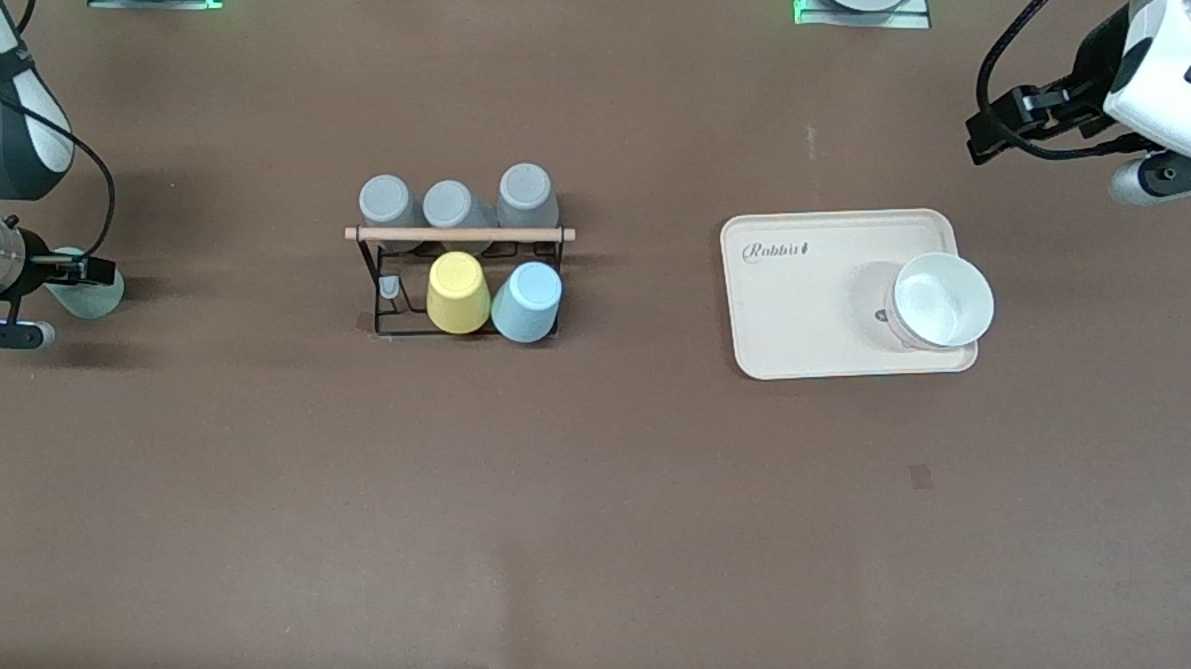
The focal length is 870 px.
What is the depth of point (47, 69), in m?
1.24
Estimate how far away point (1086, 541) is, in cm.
102.5
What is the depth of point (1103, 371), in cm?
109.0
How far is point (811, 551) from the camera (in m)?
1.02
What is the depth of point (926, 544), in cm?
102.2
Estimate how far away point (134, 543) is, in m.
1.02
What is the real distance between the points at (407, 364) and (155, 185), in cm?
43.1
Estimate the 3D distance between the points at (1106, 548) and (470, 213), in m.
0.84
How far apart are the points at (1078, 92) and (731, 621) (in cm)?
66.7
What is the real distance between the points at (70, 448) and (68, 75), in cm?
53.7
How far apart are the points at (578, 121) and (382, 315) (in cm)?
38.5
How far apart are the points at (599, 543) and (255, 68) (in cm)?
80.0
